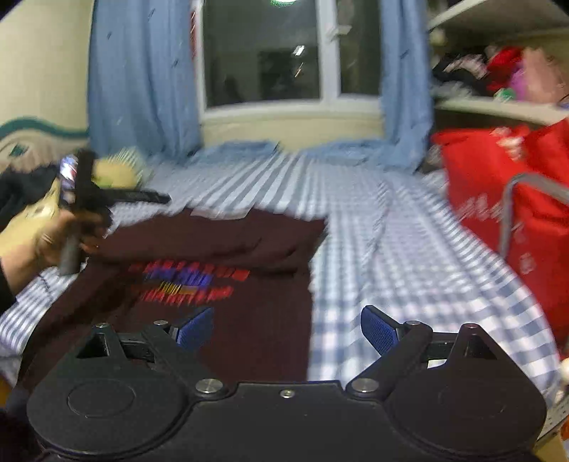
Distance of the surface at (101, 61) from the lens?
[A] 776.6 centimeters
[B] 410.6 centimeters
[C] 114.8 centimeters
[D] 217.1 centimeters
C
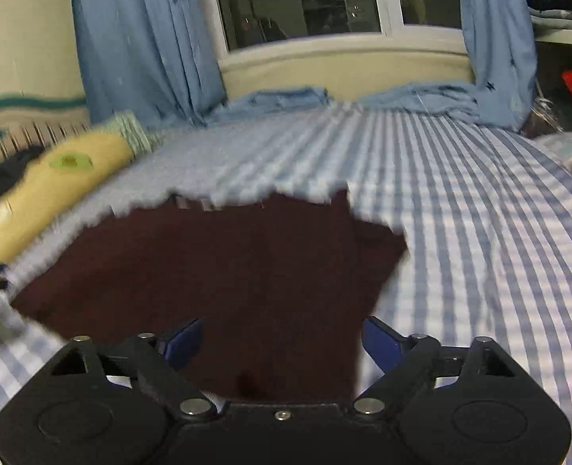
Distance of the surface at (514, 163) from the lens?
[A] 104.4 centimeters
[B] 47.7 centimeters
B
